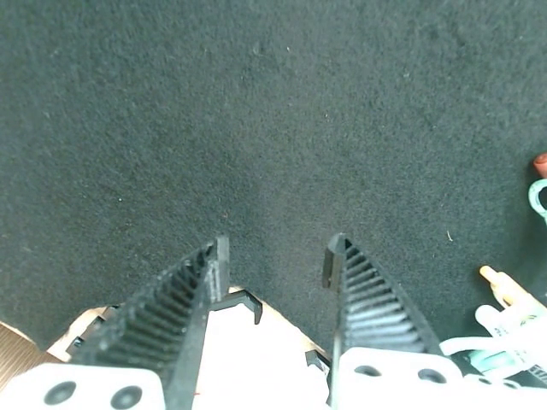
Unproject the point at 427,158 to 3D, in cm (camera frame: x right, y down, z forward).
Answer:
(7.6, -1.9, 18.1)

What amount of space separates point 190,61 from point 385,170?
10.9 centimetres

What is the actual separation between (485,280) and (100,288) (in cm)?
20.5

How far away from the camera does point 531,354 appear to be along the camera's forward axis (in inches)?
7.21

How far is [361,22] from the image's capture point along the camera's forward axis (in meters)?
0.17

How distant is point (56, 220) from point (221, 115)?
11.5 centimetres

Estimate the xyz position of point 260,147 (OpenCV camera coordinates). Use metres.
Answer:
(-0.002, -0.027, 0.195)

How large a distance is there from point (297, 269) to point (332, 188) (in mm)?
48

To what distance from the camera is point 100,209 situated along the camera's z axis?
0.22 metres

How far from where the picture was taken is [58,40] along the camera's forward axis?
200 mm

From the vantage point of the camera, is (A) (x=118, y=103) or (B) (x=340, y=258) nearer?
(B) (x=340, y=258)

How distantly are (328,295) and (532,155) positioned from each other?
0.12 meters

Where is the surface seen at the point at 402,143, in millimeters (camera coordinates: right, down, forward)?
(64, -27, 182)

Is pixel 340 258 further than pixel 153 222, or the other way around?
pixel 153 222

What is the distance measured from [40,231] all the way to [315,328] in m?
0.17

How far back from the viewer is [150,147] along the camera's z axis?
205mm

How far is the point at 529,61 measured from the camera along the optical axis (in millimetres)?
167

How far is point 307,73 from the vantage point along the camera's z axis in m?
0.18

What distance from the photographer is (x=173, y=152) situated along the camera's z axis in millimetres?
204

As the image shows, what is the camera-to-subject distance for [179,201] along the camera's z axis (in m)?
0.21

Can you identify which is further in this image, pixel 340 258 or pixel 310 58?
pixel 310 58
